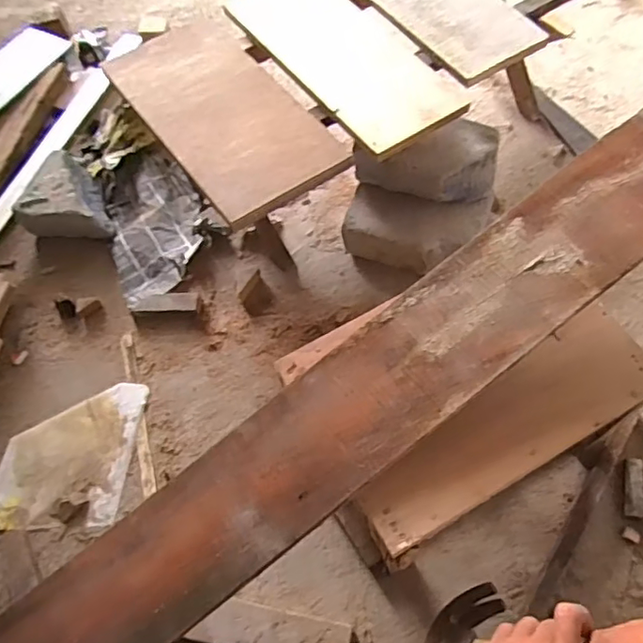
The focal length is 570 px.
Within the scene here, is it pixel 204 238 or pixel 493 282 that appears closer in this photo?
pixel 493 282

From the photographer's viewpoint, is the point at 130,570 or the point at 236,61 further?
the point at 236,61

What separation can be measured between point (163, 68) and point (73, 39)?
436 mm

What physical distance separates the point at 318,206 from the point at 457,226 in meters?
0.246

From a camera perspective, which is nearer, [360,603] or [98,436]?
[360,603]

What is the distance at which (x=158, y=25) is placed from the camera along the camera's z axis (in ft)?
3.981

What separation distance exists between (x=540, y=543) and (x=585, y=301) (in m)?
0.339

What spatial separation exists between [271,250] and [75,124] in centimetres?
43.6

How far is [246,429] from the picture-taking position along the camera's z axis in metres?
0.542

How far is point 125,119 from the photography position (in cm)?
103.5

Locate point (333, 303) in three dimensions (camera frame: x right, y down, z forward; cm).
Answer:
(2.0, -2.5, 86.4)

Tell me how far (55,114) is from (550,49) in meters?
0.911

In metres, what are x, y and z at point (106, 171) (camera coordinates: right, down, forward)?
(-0.354, -0.245, 1.008)

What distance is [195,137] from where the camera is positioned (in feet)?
2.507

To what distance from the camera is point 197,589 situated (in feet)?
1.587

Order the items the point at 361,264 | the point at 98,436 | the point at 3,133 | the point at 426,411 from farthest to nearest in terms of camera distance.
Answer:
1. the point at 3,133
2. the point at 361,264
3. the point at 98,436
4. the point at 426,411

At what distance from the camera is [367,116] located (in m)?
0.764

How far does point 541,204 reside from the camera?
569mm

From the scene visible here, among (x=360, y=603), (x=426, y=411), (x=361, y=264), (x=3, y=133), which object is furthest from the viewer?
(x=3, y=133)

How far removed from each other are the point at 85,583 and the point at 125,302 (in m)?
0.473

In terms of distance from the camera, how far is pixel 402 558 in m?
0.494

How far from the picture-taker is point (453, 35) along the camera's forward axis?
2.689ft

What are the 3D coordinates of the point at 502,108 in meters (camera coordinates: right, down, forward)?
(0.322, -0.373, 1.030)
